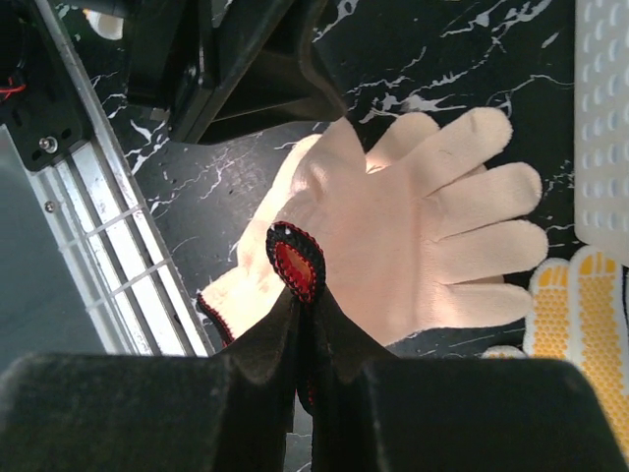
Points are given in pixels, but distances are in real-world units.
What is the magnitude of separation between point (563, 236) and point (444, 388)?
0.240 m

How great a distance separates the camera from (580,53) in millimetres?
204

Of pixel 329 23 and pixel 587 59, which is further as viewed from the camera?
pixel 329 23

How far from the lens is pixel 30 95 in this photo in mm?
307

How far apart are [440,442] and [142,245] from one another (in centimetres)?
31.4

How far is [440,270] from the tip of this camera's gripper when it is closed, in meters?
0.115

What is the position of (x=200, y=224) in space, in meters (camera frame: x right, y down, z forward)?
(-0.086, -0.012, 0.290)

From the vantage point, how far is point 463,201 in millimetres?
229

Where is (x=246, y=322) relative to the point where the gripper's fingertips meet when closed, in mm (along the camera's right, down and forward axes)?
(-47, 39, 128)

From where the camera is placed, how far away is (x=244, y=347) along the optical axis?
8.3 centimetres

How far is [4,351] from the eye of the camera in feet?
1.154

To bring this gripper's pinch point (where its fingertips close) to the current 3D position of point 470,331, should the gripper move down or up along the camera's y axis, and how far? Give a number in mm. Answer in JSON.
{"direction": "down", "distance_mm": 39}

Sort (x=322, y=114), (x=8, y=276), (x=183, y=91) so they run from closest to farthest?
1. (x=183, y=91)
2. (x=322, y=114)
3. (x=8, y=276)

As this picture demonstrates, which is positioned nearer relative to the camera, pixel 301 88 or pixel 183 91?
pixel 183 91

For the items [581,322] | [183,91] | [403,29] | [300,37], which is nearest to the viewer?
[300,37]

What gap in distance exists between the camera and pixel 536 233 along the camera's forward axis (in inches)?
8.61

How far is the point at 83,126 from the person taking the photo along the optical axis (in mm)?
299

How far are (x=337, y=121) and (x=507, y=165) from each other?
10.5 cm

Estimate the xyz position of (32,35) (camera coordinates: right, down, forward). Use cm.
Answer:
(-22.0, -15.9, 29.8)

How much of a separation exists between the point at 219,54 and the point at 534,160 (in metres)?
0.194

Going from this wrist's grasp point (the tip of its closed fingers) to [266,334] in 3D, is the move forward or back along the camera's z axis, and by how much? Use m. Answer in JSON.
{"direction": "back", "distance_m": 0.058}

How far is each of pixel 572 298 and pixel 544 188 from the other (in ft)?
0.215

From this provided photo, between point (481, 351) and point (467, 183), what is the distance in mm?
108

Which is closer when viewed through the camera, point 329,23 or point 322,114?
point 322,114

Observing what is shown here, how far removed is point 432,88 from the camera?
238 millimetres

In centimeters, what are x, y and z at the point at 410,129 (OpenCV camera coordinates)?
(5.9, -6.9, 23.8)

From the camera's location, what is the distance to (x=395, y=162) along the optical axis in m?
0.240
